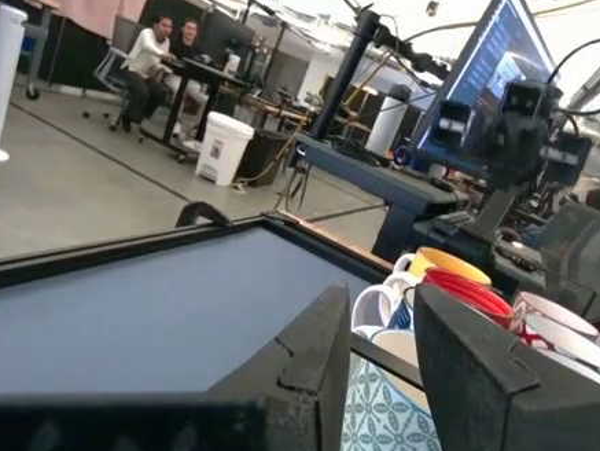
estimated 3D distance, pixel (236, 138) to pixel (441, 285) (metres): 3.331
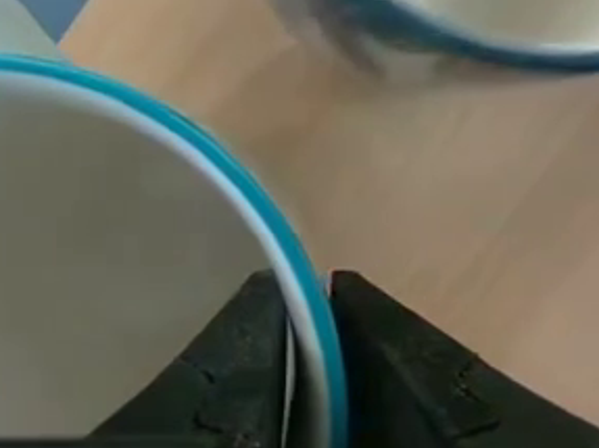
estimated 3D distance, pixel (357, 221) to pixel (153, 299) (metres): 0.079
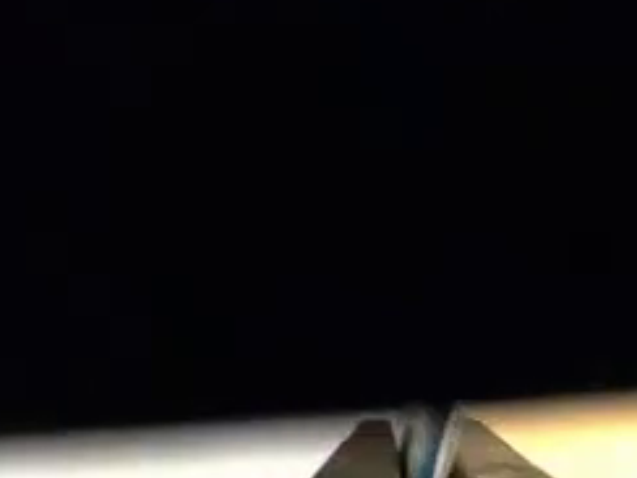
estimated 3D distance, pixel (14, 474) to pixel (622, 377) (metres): 0.144
